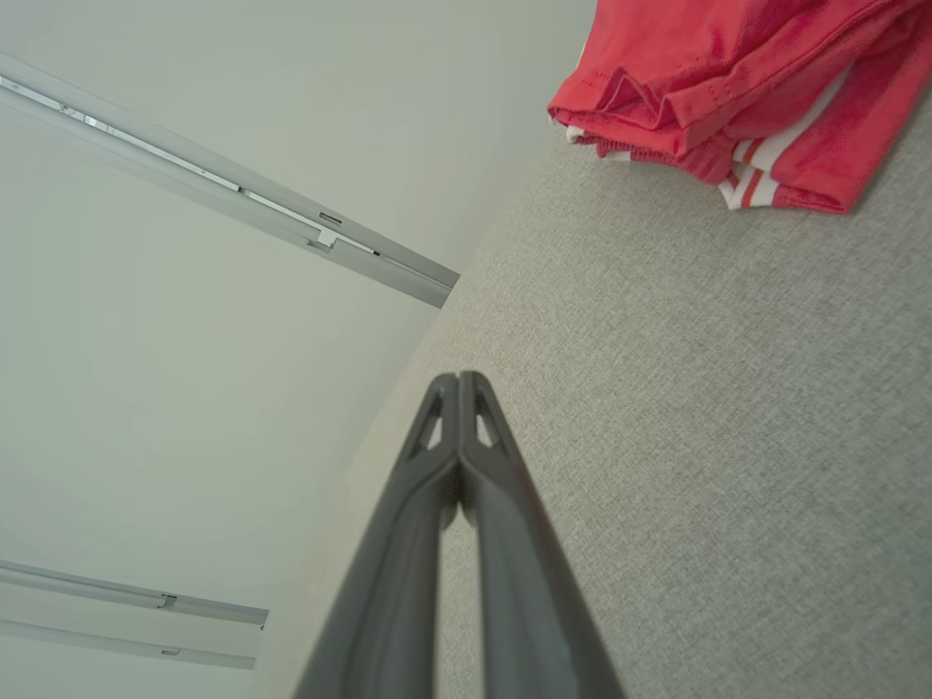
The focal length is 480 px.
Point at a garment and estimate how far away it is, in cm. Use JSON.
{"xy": [753, 88], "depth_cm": 15.6}
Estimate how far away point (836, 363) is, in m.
0.15
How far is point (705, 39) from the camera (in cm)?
16.5
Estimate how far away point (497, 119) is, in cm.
71.1
